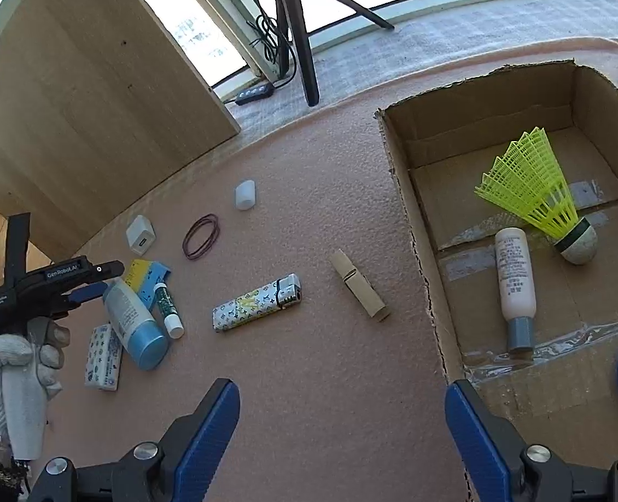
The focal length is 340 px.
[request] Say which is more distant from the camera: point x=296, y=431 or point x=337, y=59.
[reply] point x=337, y=59
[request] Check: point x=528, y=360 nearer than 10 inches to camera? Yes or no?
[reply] yes
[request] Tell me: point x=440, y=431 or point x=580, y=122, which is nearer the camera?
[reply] point x=440, y=431
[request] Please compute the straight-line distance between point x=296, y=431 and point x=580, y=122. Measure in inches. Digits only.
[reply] 12.5
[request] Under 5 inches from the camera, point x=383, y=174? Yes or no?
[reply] no
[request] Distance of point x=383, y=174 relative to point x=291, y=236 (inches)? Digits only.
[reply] 3.7
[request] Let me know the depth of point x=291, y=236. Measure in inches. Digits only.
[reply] 11.3
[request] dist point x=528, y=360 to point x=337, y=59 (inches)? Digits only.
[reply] 17.3
